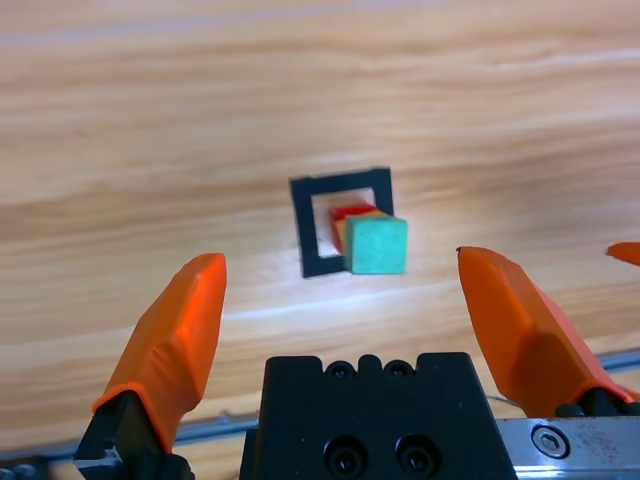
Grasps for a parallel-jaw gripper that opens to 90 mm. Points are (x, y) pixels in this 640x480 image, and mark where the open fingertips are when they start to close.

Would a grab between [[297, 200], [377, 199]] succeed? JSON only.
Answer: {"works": false, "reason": "slips"}

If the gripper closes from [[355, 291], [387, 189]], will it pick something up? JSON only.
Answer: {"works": true}

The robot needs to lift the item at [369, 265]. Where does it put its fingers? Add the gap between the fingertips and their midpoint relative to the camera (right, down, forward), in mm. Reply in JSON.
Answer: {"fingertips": [[332, 243], [409, 240]], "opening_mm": 65, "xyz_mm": [44, -1, 328]}

